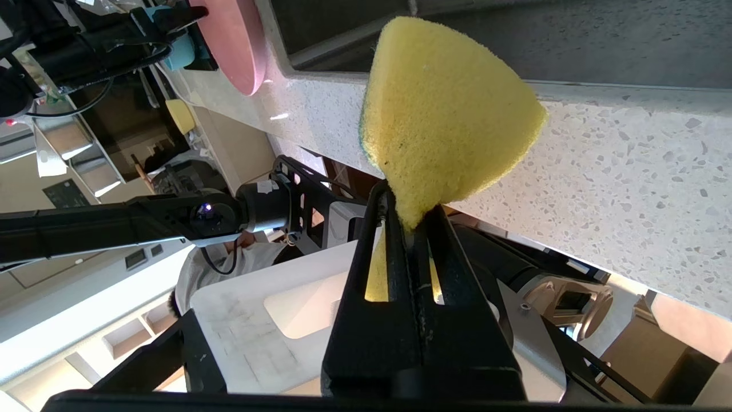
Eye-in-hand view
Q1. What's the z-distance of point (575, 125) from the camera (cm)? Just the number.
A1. 18.8

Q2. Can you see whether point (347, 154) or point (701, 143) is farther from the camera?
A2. point (347, 154)

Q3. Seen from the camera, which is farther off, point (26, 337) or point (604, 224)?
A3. point (26, 337)

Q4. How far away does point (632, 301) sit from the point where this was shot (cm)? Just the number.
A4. 114.9

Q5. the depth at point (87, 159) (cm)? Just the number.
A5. 129.3

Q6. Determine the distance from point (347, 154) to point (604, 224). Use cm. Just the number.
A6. 27.5

